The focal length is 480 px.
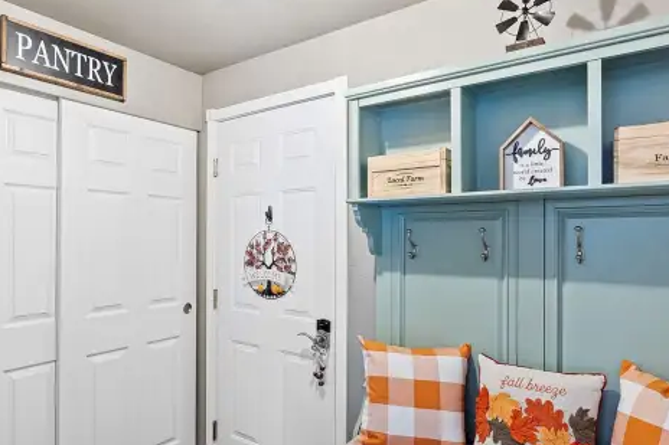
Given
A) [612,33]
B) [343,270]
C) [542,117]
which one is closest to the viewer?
[612,33]

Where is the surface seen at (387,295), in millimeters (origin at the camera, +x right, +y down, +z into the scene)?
(224, 322, 2077)

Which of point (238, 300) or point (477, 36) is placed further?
point (238, 300)

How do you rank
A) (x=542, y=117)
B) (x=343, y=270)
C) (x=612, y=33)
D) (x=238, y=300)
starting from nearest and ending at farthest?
1. (x=612, y=33)
2. (x=542, y=117)
3. (x=343, y=270)
4. (x=238, y=300)

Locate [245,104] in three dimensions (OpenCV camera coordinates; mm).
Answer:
(-493, -647, 2627)

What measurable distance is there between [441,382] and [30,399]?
1.79 meters

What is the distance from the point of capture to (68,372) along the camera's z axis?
7.02ft

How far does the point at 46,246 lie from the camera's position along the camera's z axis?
210cm

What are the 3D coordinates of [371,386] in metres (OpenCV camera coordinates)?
(0.13, 0.62, 1.77)

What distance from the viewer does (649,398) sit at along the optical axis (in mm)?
1380

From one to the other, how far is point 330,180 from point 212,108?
99 centimetres

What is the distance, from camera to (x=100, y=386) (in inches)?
89.6

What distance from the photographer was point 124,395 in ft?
7.82

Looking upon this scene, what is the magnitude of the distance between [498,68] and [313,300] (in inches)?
51.3

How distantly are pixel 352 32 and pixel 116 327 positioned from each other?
1866 millimetres

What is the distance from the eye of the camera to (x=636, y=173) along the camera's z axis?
1408mm

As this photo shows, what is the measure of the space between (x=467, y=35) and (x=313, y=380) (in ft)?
5.53

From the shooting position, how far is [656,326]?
5.09ft

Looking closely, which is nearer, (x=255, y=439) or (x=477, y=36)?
(x=477, y=36)

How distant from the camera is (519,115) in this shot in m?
1.81

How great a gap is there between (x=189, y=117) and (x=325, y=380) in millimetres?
1691

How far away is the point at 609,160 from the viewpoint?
1608mm

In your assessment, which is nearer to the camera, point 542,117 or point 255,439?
point 542,117
